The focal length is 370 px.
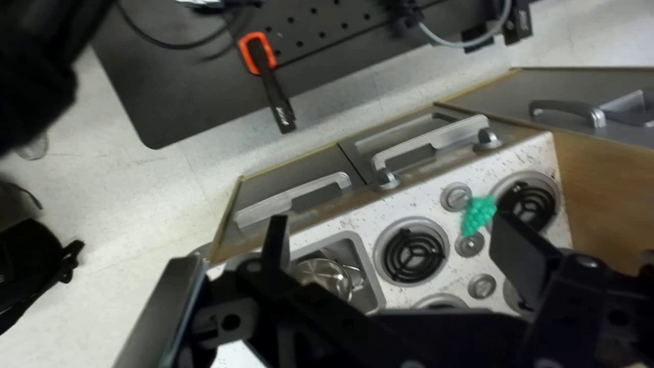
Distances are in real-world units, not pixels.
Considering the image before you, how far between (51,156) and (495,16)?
48.17 inches

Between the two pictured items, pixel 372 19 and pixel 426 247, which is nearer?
pixel 372 19

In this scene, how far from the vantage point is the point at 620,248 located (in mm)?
583

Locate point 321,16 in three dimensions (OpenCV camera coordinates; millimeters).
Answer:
(-6, -183, 406)

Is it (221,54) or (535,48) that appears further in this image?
(535,48)

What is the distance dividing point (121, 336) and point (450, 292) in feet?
3.908

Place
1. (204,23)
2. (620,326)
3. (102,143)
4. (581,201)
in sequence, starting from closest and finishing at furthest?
(620,326), (204,23), (581,201), (102,143)

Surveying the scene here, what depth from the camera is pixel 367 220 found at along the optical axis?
2.086 ft

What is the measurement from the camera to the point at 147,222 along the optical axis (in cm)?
120.7

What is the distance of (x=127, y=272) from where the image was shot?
125.3 cm

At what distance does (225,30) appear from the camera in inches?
15.91

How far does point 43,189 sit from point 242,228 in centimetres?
79.0

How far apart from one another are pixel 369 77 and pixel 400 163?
47.8 cm

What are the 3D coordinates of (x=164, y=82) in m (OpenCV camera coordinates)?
(-0.180, -0.113, 0.416)

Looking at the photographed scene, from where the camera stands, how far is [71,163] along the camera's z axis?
112.2cm

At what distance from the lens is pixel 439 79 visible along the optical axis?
116.6 cm

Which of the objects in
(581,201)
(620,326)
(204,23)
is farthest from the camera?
(581,201)

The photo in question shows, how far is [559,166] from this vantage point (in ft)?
2.102

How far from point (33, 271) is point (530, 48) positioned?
1635 mm

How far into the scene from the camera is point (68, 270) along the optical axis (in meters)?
1.191

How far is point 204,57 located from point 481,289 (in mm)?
605

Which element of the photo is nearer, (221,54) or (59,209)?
(221,54)

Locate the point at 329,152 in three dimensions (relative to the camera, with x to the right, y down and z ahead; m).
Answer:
(0.007, -0.091, 1.060)
